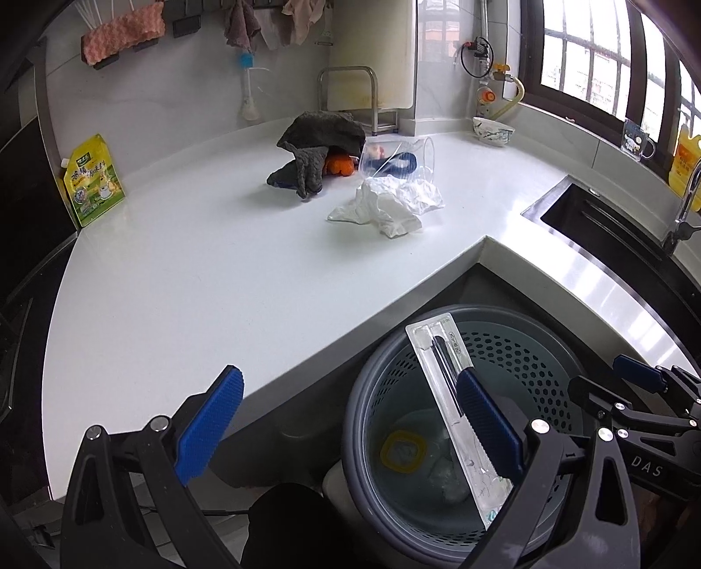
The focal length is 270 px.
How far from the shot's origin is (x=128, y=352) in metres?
0.156

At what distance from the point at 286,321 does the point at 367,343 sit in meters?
0.066

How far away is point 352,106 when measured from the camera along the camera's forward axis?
528 mm

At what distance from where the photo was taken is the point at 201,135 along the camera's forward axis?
0.470 m

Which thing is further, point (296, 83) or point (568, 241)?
point (296, 83)

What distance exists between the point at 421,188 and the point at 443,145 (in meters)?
0.364

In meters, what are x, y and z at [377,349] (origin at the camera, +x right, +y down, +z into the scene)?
(0.025, 0.051, 0.240)

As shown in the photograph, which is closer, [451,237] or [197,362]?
[197,362]

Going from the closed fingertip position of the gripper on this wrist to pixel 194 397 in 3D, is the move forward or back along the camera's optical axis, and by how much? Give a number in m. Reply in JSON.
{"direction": "back", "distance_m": 0.050}

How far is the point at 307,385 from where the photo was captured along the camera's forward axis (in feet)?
0.595

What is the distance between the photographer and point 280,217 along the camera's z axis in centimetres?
27.4

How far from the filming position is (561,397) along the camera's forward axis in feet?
0.735

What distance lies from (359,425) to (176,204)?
386 millimetres

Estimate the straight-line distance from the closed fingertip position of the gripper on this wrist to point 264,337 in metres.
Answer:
0.070

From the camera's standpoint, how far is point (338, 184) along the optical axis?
0.332 meters

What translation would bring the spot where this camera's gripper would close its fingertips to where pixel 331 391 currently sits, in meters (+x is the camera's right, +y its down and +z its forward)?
(-0.018, 0.055, 0.105)

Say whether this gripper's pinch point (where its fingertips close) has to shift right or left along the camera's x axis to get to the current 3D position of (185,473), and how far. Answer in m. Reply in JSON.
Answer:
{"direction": "left", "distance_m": 0.049}

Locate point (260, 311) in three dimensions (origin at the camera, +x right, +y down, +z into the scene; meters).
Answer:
(-0.065, 0.013, 0.185)

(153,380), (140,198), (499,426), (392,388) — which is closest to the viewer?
(499,426)

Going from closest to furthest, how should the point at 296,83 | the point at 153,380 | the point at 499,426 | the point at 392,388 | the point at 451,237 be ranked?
the point at 499,426 < the point at 153,380 < the point at 451,237 < the point at 392,388 < the point at 296,83

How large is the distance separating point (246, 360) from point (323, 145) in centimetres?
27.3

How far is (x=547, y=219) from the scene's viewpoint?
12.19 inches

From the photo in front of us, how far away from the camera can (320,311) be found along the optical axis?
0.606 ft

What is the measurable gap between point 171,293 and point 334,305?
0.484ft

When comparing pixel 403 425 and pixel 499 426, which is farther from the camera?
pixel 403 425

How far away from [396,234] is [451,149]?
37.1 centimetres

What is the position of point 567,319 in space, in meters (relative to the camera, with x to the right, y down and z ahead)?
(0.220, 0.026, 0.207)
